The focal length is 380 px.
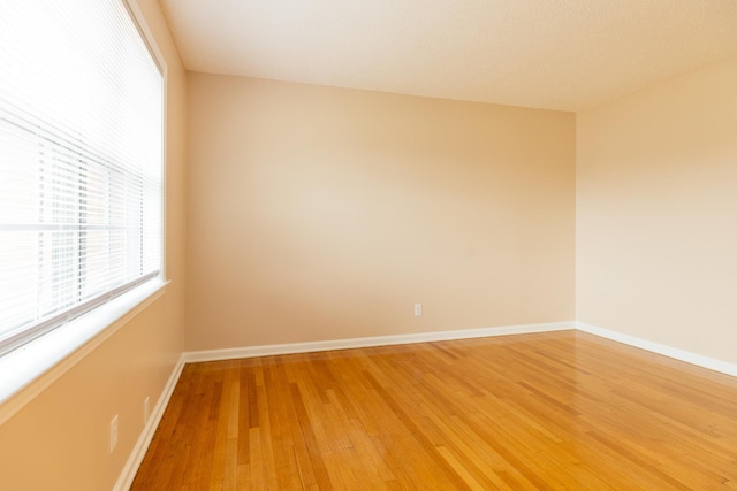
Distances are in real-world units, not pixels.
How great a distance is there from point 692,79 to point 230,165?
4.21 m

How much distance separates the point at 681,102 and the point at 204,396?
4739 millimetres

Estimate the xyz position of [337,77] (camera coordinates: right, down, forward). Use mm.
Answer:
(-282, -1553, 3475)

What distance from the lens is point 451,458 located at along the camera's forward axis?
193cm

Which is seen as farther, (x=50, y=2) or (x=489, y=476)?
(x=489, y=476)

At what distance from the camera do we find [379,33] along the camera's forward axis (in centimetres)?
274

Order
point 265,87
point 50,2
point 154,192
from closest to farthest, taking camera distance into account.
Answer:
point 50,2 → point 154,192 → point 265,87

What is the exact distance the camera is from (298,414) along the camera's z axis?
7.80 feet

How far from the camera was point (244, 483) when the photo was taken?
5.67ft

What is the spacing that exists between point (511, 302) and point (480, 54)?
2.64 metres

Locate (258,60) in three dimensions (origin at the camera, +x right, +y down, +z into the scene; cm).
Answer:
(-92, -155, 314)

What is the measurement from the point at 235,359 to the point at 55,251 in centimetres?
249

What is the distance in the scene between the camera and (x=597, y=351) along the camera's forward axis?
3.67 m

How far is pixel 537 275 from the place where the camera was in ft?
14.5

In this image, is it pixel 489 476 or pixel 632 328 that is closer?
pixel 489 476

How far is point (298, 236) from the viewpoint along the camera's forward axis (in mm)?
3590

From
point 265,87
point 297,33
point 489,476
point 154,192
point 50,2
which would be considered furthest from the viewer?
point 265,87

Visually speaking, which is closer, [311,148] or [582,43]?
[582,43]

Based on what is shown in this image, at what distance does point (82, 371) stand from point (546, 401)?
2.62 metres

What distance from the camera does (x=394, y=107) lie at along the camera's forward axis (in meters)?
3.87

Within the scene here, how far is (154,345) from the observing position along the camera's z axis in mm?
2217

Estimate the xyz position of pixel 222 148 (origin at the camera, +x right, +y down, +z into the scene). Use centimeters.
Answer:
(-132, -88, 340)

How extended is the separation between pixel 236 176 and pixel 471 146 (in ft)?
8.14
